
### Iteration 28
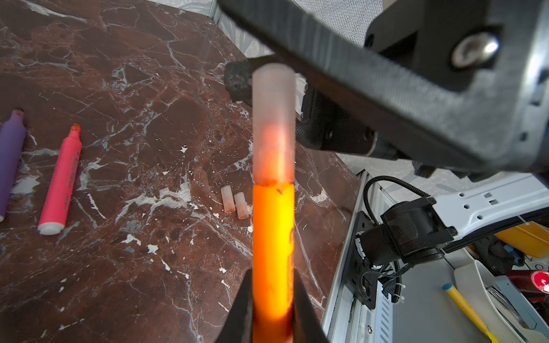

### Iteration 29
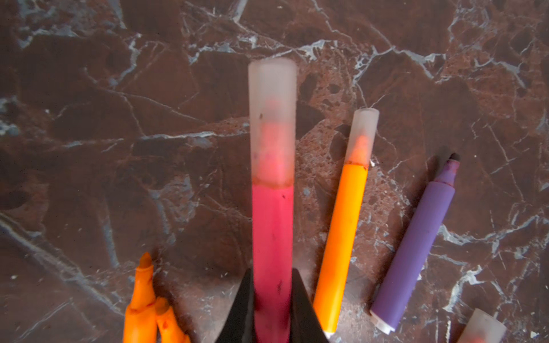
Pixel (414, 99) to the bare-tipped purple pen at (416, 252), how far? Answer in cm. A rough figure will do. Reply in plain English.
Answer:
Between pixel (414, 99) and the bare-tipped purple pen at (416, 252), the distance is 10 centimeters.
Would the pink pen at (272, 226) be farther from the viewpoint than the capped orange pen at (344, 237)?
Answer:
no
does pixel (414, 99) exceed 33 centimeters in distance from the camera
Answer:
no
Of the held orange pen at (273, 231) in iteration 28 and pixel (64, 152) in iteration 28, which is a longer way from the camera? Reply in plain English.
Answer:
Comparing how far the held orange pen at (273, 231) in iteration 28 and pixel (64, 152) in iteration 28 are from the camera, the farther is pixel (64, 152) in iteration 28.
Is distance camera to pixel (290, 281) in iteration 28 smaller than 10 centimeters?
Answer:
yes
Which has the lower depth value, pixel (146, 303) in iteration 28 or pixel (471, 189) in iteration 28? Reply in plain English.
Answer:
From the camera's viewpoint, the closer of pixel (146, 303) in iteration 28 and pixel (471, 189) in iteration 28 is pixel (146, 303) in iteration 28.
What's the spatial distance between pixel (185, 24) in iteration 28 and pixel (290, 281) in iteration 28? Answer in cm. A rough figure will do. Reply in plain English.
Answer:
The Euclidean distance from pixel (185, 24) in iteration 28 to pixel (290, 281) in iteration 28 measures 65 centimeters.
